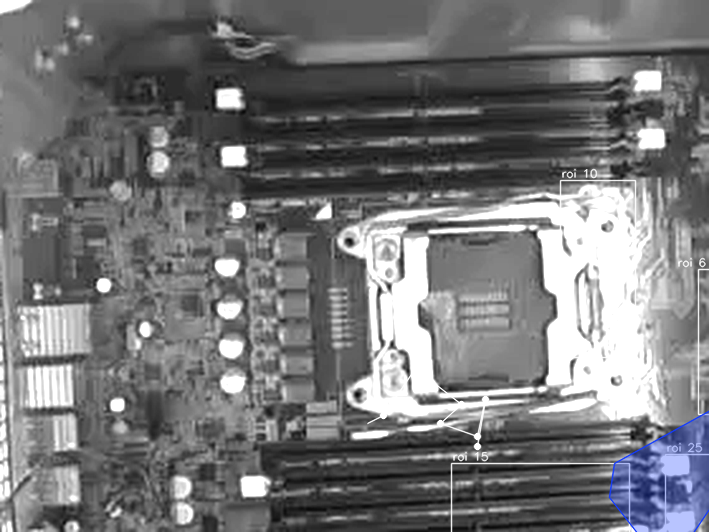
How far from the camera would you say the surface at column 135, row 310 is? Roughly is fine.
It's about 36 centimeters away.
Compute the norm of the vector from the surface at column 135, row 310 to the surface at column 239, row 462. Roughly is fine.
Looks like 7 centimeters.
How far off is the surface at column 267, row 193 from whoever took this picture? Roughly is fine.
The surface at column 267, row 193 sits about 36 centimeters away.
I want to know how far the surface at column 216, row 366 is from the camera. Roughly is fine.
About 36 centimeters from the camera.
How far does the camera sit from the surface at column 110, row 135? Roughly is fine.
I'd estimate 36 centimeters.
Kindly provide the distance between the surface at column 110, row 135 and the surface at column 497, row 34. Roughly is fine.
Roughly 14 centimeters in a straight line.
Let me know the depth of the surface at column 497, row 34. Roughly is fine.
34 centimeters from the camera.
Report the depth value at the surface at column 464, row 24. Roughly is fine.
Its depth is about 33 centimeters.
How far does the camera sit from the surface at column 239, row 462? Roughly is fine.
Somewhere near 35 centimeters.
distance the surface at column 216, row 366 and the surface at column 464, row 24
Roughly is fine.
roughly 15 centimeters
